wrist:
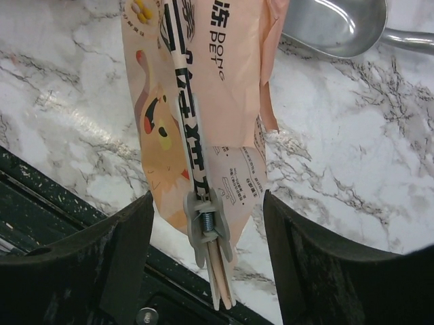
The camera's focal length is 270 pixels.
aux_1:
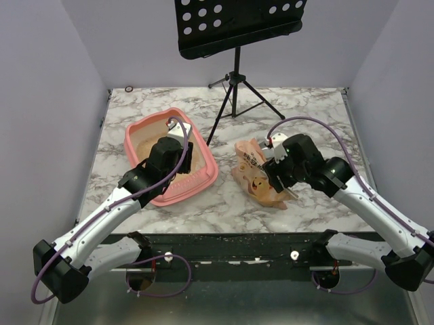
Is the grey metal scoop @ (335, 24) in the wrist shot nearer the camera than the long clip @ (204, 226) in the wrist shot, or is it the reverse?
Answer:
the long clip
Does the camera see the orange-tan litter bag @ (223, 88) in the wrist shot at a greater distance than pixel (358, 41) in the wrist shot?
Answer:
no
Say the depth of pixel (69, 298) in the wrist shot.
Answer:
approx. 65 mm
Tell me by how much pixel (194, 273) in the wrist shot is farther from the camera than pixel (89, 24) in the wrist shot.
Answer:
approx. 63 mm
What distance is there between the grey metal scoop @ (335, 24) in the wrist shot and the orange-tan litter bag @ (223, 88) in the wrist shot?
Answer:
approx. 205 mm
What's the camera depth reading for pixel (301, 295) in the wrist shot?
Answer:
approx. 83 mm
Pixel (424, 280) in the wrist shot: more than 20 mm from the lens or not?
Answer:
yes
